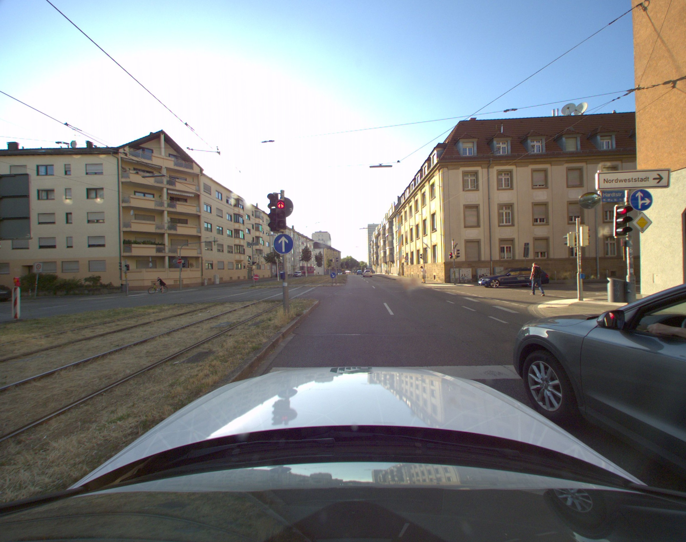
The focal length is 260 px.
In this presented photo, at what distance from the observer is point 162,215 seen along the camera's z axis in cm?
3126

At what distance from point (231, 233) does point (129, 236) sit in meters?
15.6

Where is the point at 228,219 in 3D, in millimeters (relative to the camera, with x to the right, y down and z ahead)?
(-20648, -8603, 44459)

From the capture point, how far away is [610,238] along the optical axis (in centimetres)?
2479

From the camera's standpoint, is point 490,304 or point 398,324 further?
point 490,304

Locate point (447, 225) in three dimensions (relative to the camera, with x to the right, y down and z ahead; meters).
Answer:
(9.71, -4.21, 25.02)

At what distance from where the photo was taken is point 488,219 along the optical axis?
2481cm

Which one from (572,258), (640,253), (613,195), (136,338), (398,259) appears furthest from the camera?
(398,259)

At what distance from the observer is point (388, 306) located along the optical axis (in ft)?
34.4

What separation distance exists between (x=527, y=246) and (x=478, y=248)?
3.94 meters

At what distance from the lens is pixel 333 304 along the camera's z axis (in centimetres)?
1103

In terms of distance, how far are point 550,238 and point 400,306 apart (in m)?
22.9

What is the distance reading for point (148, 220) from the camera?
31.8 m

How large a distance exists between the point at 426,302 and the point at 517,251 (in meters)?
18.7

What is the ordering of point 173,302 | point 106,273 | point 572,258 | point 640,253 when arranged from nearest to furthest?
point 640,253 → point 173,302 → point 572,258 → point 106,273

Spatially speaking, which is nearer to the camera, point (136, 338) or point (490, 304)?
point (136, 338)

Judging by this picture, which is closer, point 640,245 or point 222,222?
point 640,245

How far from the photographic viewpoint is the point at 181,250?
32.2 metres

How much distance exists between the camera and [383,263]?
69.9 meters

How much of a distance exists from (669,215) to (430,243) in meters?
21.3

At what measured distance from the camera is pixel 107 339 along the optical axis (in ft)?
19.4

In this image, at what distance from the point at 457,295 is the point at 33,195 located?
54.5 ft

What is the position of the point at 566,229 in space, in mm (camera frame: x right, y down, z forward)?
(21011, -3791, 24667)
